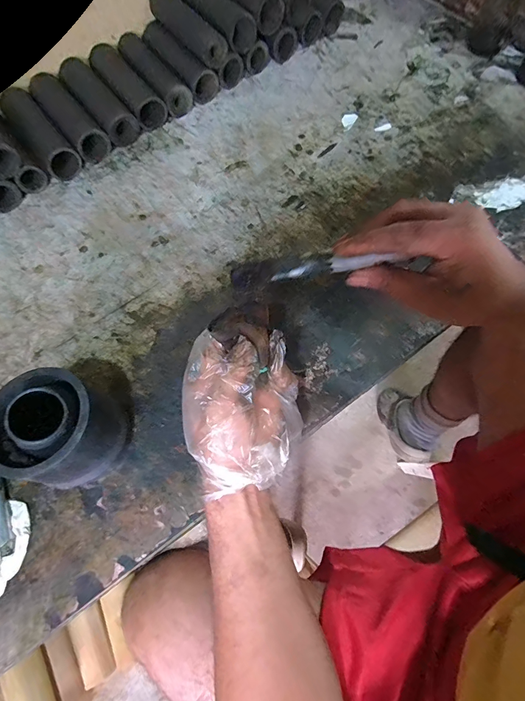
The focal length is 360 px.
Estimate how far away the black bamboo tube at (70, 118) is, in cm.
59.9
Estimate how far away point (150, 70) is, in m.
0.609
